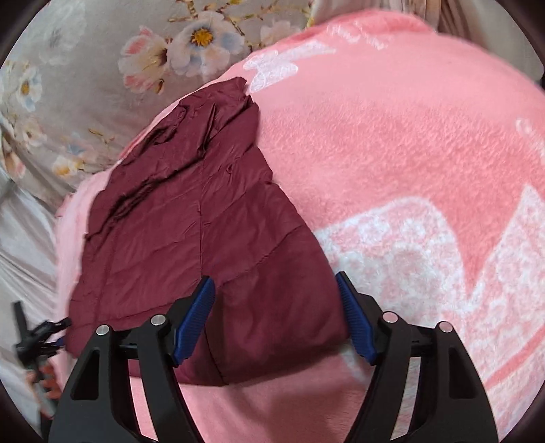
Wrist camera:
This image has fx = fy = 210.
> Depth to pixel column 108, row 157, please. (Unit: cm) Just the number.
60
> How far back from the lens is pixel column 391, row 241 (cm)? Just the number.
11
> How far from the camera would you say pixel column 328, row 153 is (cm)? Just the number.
17
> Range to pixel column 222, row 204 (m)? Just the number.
0.17
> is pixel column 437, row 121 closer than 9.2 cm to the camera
Nope
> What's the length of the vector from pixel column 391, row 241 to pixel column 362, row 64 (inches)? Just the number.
12
